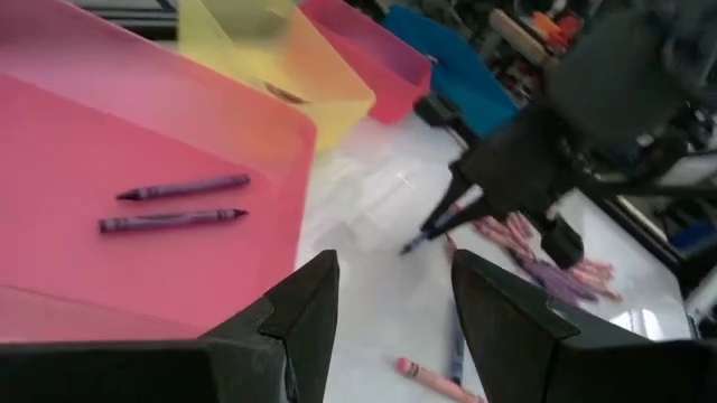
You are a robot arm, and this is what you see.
**Is the left half of the image free of the purple crayon near (123,224)?**
No

**Cropping away the upper part of the picture bit by bit, which of the pink crayon near (409,368) or the purple crayon near (123,224) is the last to remain?**
The pink crayon

**If paper is unrolled rightward across the image from beyond both, which of the pink crayon near (409,368) or the purple crayon near (123,224) vanishes under it first?**
The purple crayon

